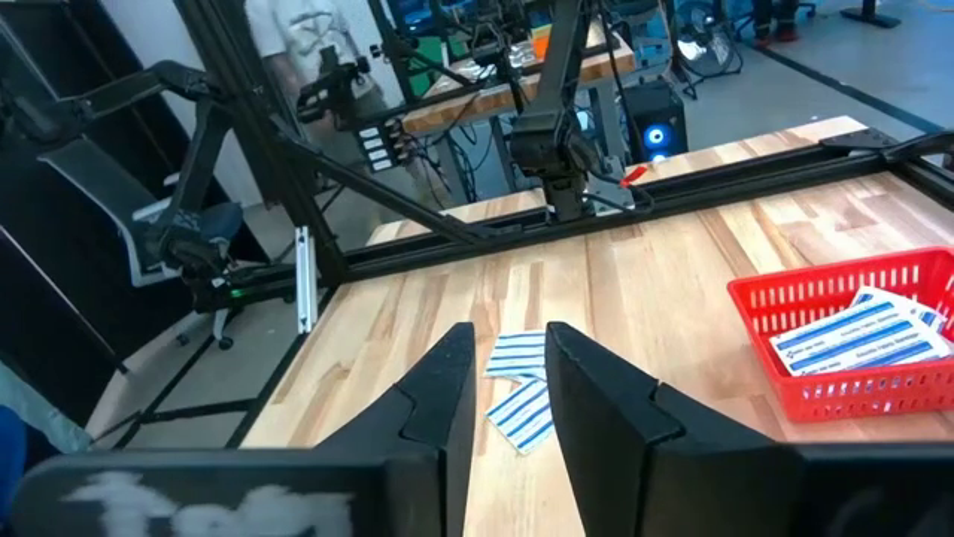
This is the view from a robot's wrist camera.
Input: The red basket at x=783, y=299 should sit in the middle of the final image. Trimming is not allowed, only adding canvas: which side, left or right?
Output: Right.
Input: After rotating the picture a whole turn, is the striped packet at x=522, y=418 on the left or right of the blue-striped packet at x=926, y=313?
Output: Left.
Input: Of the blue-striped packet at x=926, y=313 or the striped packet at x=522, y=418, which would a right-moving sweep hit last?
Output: The blue-striped packet.
